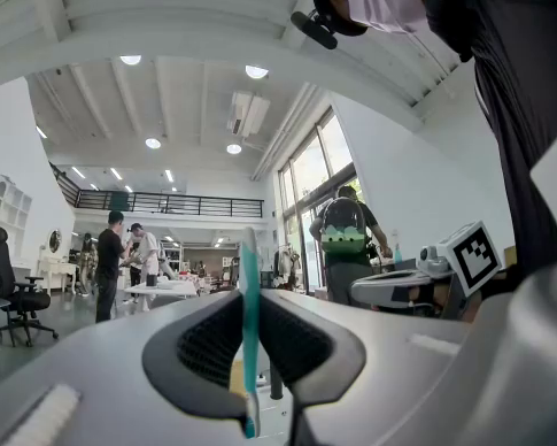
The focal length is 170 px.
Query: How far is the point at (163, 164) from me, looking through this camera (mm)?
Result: 5781mm
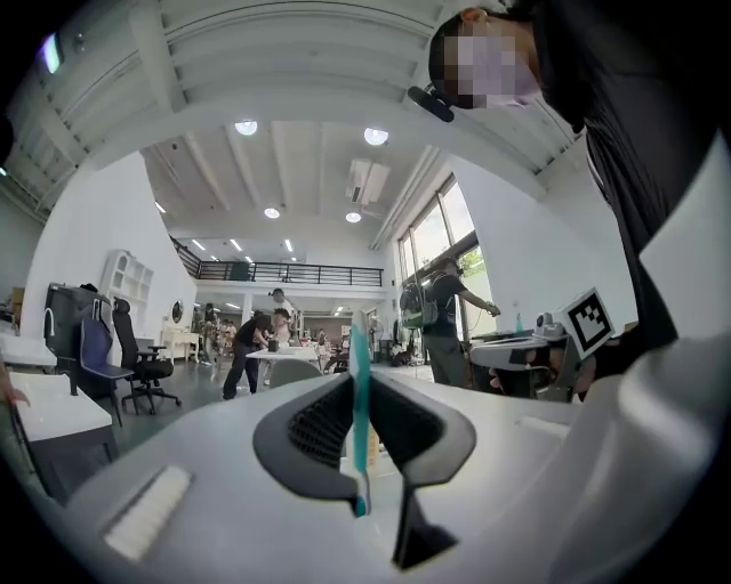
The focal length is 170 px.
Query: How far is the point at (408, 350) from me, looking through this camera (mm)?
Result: 5021mm
